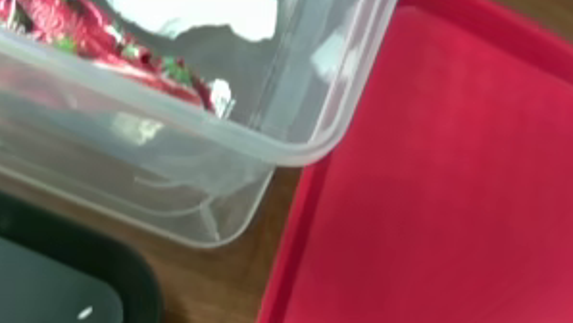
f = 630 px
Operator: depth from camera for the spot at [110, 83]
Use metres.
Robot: 0.178 metres
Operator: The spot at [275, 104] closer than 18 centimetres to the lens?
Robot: no
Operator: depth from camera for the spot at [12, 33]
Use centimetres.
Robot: 17.5 centimetres
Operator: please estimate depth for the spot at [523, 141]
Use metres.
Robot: 0.351 metres
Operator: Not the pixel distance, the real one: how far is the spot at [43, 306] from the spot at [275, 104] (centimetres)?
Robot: 13.6 centimetres
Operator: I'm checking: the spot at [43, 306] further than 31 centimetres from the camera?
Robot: no
